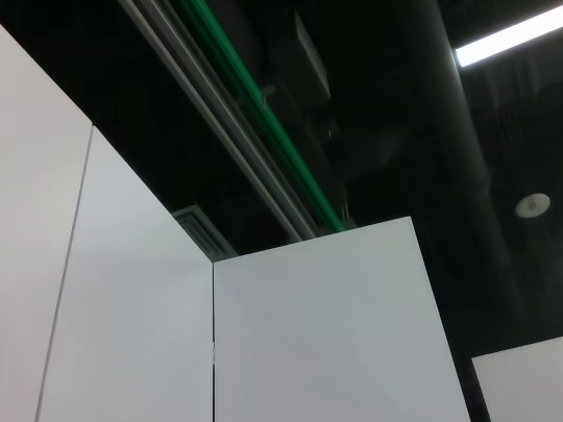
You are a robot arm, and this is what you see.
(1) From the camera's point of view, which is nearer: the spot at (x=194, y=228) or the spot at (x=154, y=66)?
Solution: The spot at (x=154, y=66).
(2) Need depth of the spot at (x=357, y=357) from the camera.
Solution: Roughly 1.02m.
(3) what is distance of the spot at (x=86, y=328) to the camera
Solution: Roughly 0.76m.
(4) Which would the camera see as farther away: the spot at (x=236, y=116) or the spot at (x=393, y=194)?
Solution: The spot at (x=393, y=194).
